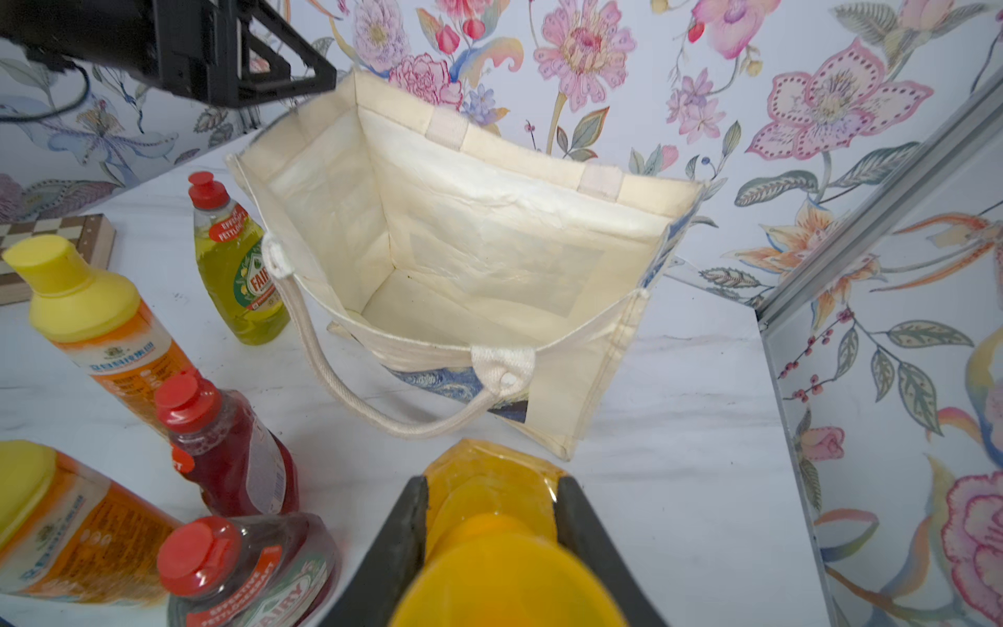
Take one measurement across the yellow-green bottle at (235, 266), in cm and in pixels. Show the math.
Real span ≈ 20.3 cm
Edge pixels: (208, 172), (258, 344)
Span in the image = √((258 − 208)² + (344 − 172)²) = 179 px
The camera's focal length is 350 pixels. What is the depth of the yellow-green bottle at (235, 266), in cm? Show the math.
Depth = focal length × real span ÷ span in the image = 350 × 20.3 ÷ 179 = 39.7 cm
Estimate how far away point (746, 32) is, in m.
0.471
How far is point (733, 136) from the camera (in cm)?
54.7
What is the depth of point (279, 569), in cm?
20.9
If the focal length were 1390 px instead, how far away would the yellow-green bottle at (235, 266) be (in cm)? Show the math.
Depth = focal length × real span ÷ span in the image = 1390 × 20.3 ÷ 179 = 157.6 cm
